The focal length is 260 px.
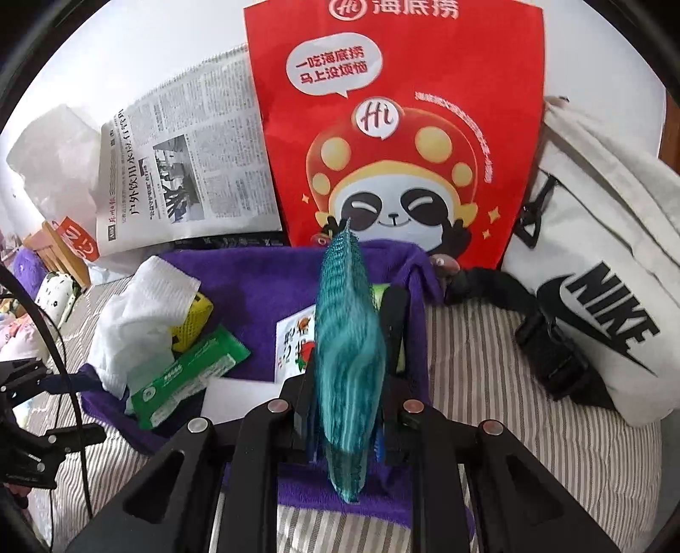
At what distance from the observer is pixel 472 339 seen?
210mm

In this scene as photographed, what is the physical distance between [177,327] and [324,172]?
19.7cm

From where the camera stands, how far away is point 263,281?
0.26 m

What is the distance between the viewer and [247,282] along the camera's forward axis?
0.866ft

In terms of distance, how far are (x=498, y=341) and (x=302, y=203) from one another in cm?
22.3

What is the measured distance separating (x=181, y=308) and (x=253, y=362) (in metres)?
0.08

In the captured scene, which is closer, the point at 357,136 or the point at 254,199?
the point at 357,136

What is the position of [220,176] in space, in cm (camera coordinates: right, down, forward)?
(-12.7, -11.4, 22.7)

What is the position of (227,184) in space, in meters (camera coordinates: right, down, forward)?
(-0.121, -0.107, 0.233)

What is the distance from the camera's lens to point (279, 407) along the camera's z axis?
0.08 meters

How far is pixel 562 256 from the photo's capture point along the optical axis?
15.7 cm

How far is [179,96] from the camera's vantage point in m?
0.17

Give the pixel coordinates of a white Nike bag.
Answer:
[603, 264]

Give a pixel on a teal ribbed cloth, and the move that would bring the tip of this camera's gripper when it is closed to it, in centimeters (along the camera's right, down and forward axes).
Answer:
[348, 348], offset (0.0, -2.1, -6.2)

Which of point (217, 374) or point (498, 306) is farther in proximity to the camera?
point (498, 306)

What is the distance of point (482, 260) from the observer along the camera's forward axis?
23.0 centimetres

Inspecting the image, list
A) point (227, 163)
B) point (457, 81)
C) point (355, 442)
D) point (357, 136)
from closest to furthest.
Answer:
point (355, 442), point (457, 81), point (357, 136), point (227, 163)

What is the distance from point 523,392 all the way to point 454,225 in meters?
0.16

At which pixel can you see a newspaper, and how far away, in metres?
[186,170], 0.226 metres

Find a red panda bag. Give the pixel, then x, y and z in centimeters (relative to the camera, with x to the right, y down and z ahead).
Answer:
(400, 127), at (4.1, -12.1, 16.6)

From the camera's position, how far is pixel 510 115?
0.13m
